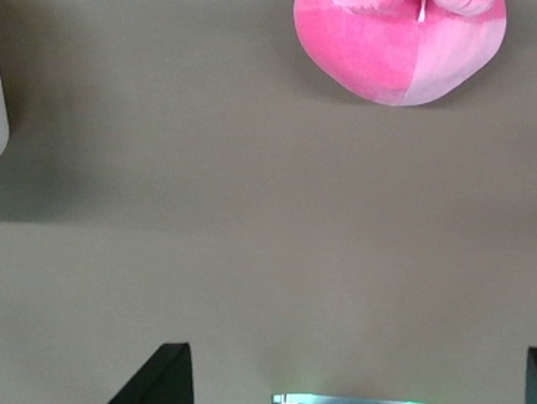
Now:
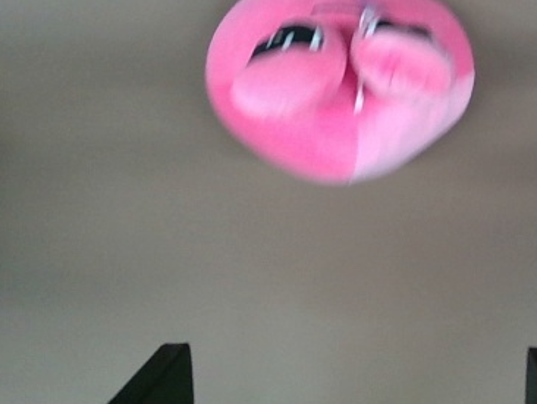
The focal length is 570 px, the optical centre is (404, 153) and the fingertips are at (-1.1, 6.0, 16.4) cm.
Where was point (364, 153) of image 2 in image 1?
[422, 61]
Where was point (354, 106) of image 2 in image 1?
[417, 18]
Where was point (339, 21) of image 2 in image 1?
out of view
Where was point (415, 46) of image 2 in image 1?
out of view
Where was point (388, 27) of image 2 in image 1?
out of view
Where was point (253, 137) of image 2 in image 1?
[329, 53]
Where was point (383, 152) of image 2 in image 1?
[436, 62]
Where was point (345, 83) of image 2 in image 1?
out of view
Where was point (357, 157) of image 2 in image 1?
[416, 66]
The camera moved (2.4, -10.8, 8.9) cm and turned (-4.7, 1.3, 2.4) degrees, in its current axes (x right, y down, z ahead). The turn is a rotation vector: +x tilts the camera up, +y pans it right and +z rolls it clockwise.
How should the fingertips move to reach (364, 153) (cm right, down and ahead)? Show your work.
In image 1: (422, 61)
Lens distortion: small
With the camera's turn undone = (422, 61) rotated by (4.7, -1.3, -2.4) degrees = (404, 12)
Parallax in y = 12 - 153 = -141 px
Pixels from centre = 12 - 153 = -141 px
Depth = (focal length * move down - pixels from centre * move ahead) / parallax = (570 * (-10.8) - (-141) * 8.9) / (-141) = (-6156 - (-1254.9)) / (-141) = -4901.1 / (-141) = 34.8 cm
Right of the camera = (x - centre x) * depth / focal length = (364 - 404) * 34.8 / 570 = -2.4 cm
Down from the camera = (y - centre y) * depth / focal length = (153 - 153) * 34.8 / 570 = 0.0 cm
From the fingertips = (right, down, depth) - fingertips = (-2.4, 0.0, 34.8) - (-1.1, 6.0, 16.4) = (-1.3, -6.0, 18.4) cm
Between the fingers? no
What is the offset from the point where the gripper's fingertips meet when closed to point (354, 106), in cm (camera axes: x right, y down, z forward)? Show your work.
In image 1: (417, 18)
Lens distortion: small
With the camera's turn undone = (417, 18) rotated by (4.7, -1.3, -2.4) degrees = (397, -33)
Parallax in y = -33 - 106 = -139 px
Pixels from centre = -33 - 153 = -186 px
Depth = (focal length * move down - pixels from centre * move ahead) / parallax = (570 * (-10.8) - (-186) * 8.9) / (-139) = (-6156 - (-1655.4)) / (-139) = -4500.6 / (-139) = 32.4 cm
Right of the camera = (x - centre x) * depth / focal length = (354 - 404) * 32.4 / 570 = -2.8 cm
Down from the camera = (y - centre y) * depth / focal length = (106 - 153) * 32.4 / 570 = -2.7 cm
From the fingertips = (right, down, depth) - fingertips = (-2.8, -2.7, 32.4) - (-1.1, 6.0, 16.4) = (-1.7, -8.7, 16.0) cm
Between the fingers? no
